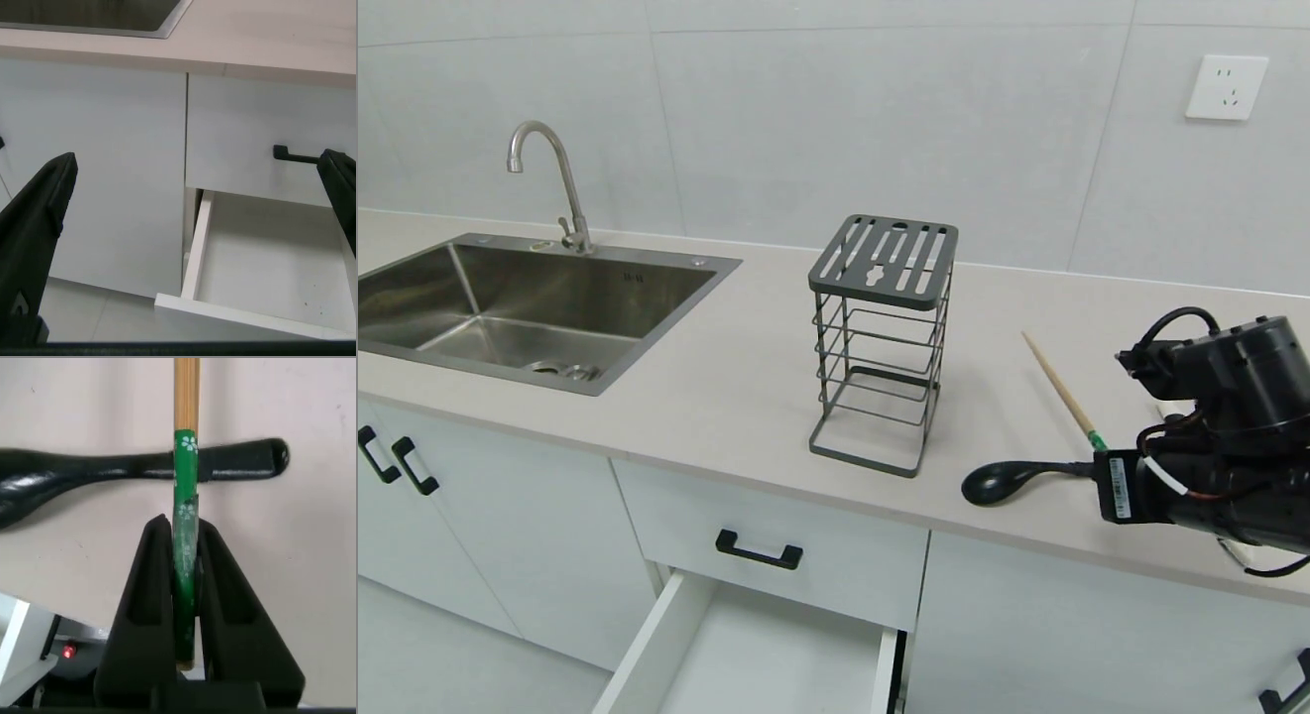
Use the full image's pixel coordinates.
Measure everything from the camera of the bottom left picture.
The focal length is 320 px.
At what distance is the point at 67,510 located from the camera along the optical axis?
15.3cm

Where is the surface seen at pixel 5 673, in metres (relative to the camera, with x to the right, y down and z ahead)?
(-0.228, 0.181, 0.406)

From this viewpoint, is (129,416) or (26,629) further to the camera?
(26,629)

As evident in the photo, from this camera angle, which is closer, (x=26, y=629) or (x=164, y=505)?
(x=164, y=505)

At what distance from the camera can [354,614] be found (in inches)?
6.11

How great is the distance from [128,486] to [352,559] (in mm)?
113

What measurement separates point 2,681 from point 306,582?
416mm

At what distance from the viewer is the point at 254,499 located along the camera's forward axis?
15.9 cm

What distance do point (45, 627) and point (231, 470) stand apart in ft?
1.558

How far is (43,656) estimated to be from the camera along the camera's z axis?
53.6 cm

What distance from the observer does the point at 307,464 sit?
16.2cm

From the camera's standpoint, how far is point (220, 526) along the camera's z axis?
0.156 m

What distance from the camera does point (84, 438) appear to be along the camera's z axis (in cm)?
15.7

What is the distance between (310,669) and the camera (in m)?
0.152

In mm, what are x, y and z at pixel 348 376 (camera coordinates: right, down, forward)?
(87, -82, 168)

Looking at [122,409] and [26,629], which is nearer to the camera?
[122,409]

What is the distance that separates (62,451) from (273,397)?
4.31 inches
